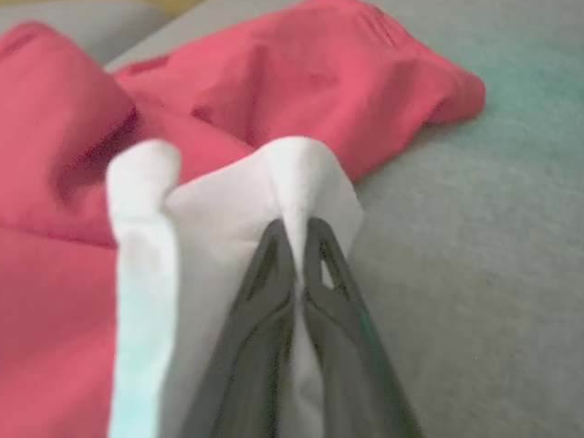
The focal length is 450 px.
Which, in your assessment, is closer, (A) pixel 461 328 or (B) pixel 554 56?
(A) pixel 461 328

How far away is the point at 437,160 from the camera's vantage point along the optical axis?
18.4 cm

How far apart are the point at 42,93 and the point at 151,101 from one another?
0.143 feet

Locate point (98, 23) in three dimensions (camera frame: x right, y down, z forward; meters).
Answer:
(-0.275, -0.278, 0.618)

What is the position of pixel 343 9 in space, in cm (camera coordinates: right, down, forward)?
(2.8, -11.2, 23.2)

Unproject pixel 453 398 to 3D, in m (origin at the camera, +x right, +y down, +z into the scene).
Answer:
(0.044, 0.049, 0.123)

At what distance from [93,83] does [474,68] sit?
186mm

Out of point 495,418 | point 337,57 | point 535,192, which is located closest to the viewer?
point 495,418

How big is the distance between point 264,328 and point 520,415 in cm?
8.5

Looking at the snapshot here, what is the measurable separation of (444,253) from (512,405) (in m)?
0.051

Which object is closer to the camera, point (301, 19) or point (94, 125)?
point (94, 125)

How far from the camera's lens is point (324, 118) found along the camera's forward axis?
6.97 inches

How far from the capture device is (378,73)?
180mm

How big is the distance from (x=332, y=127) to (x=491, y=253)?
72 mm

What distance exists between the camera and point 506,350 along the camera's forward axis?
5.13 inches

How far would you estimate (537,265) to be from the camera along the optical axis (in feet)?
0.484

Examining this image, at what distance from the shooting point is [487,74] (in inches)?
8.81

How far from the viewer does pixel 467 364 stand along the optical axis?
0.129 metres

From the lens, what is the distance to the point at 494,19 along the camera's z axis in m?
0.266

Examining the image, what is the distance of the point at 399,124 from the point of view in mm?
182

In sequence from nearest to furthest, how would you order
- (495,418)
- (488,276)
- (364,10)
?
1. (495,418)
2. (488,276)
3. (364,10)

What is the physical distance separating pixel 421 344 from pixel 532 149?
0.342 feet

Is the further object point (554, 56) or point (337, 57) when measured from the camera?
point (554, 56)
